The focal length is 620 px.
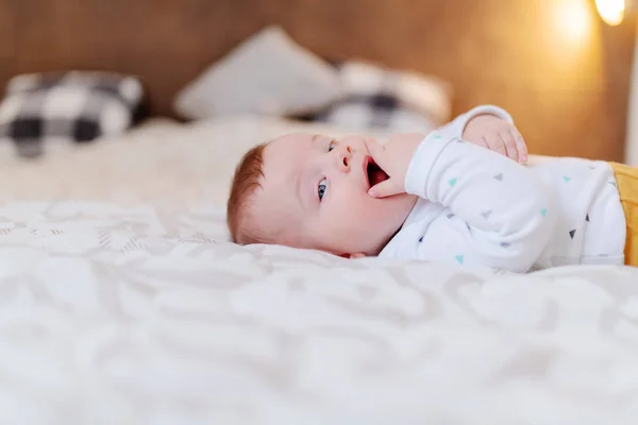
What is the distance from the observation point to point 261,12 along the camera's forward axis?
272 cm

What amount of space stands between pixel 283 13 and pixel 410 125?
809 mm

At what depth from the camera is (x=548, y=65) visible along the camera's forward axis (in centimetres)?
265

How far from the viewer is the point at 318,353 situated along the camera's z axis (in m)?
0.56

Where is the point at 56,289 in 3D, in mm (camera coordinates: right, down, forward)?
(-279, 82, 662)

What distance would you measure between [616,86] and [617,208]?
2.02m

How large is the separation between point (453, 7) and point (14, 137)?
183 centimetres

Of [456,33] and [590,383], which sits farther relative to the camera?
[456,33]

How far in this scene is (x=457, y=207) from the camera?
0.85m

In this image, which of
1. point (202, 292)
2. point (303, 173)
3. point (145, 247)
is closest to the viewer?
point (202, 292)

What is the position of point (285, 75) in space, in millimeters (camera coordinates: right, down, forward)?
(-135, -550, 2502)

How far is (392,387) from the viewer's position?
525 mm

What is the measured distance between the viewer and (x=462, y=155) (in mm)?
856

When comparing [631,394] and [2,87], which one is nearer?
[631,394]

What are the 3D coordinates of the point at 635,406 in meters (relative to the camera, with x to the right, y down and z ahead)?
(0.26, 0.16, 0.51)

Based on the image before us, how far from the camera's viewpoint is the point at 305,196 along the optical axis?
98cm

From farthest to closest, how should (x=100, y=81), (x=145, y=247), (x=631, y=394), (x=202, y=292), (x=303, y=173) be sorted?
1. (x=100, y=81)
2. (x=303, y=173)
3. (x=145, y=247)
4. (x=202, y=292)
5. (x=631, y=394)

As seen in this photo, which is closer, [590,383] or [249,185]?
[590,383]

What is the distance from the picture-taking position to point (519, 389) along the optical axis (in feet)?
1.73

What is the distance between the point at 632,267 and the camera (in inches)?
32.2

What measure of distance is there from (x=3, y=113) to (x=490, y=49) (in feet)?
6.55

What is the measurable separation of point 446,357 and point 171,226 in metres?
0.67

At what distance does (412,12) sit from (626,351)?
2.30 meters
